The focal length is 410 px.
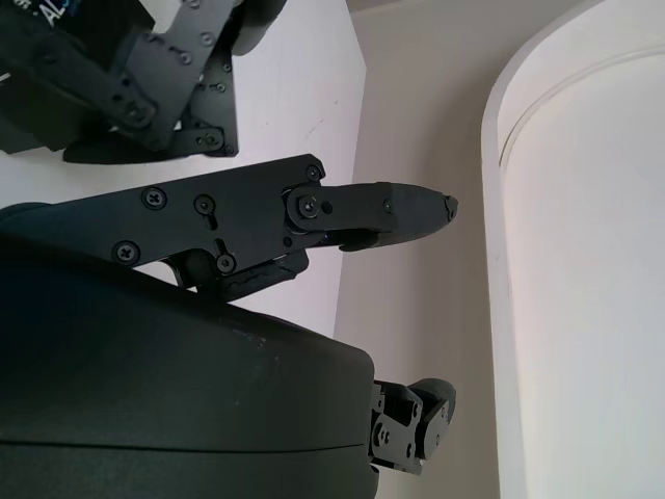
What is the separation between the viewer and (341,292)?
838mm

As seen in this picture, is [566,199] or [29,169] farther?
[566,199]

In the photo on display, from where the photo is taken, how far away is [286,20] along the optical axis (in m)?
0.595

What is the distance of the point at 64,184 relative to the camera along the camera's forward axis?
257 millimetres

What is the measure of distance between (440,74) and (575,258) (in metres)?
0.514

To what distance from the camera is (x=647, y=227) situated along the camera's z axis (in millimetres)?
710

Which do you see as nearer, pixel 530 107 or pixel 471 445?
pixel 471 445

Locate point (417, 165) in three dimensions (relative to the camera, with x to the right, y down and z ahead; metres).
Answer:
(0.164, -0.184, 0.885)

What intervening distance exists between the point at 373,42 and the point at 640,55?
59.3 centimetres

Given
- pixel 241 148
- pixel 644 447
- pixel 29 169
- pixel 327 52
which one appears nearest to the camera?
pixel 29 169

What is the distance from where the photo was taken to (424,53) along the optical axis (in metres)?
0.988

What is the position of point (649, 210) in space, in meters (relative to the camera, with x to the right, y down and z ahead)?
(0.548, -0.071, 0.718)

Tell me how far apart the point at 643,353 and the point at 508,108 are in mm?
499

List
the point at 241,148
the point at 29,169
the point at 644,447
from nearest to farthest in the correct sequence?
the point at 29,169 → the point at 241,148 → the point at 644,447

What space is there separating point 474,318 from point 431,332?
79 mm

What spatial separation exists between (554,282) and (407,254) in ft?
0.884

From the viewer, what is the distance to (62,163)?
0.839 ft

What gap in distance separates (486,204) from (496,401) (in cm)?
31.9

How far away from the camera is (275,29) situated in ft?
1.860

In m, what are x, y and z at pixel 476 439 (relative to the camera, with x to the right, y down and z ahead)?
(0.215, 0.300, 0.646)

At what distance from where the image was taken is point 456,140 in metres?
0.870

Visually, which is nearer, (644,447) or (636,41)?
(644,447)

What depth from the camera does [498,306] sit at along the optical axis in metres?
0.631
